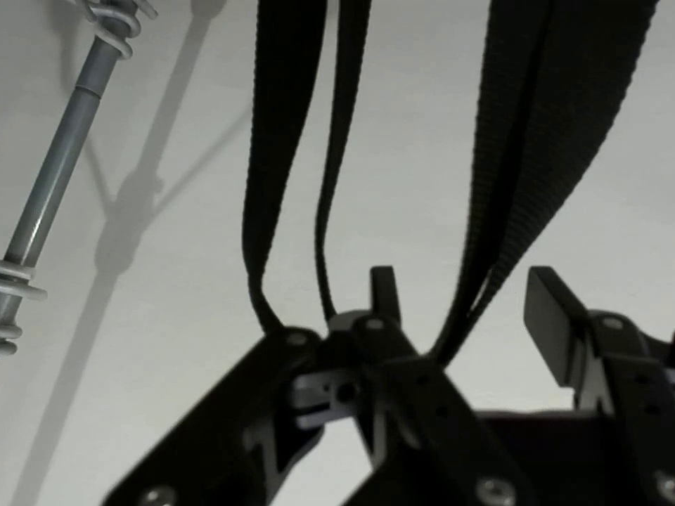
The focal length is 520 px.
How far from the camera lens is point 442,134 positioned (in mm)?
654

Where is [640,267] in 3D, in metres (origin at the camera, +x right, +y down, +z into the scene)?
(0.334, 0.016, 0.548)

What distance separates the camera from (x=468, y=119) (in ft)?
2.139

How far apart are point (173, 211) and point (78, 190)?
150mm

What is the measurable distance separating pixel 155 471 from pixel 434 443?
0.044 metres

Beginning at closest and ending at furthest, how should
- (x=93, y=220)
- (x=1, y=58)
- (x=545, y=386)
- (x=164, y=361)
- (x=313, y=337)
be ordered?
(x=313, y=337), (x=545, y=386), (x=164, y=361), (x=93, y=220), (x=1, y=58)

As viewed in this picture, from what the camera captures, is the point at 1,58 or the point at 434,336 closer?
the point at 434,336

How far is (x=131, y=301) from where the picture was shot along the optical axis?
26.44 inches

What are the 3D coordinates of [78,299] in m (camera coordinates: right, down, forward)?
(-0.332, 0.060, 0.688)

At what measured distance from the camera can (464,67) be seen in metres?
0.676

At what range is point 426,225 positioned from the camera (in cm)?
62.0

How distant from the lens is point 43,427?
643 mm

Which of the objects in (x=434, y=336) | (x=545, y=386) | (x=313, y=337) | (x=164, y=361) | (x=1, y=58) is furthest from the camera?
(x=1, y=58)

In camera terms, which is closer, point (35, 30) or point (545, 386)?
point (545, 386)

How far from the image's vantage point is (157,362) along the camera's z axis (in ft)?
2.095

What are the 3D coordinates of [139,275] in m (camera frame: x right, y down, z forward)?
(-0.253, 0.029, 0.681)

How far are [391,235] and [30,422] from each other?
0.490 meters

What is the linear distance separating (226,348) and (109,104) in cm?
41.7

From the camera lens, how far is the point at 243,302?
2.102 feet

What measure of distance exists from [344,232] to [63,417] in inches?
15.85

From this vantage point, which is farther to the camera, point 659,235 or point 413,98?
point 413,98

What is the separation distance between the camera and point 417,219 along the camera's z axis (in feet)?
2.051

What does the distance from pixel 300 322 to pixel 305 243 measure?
99mm
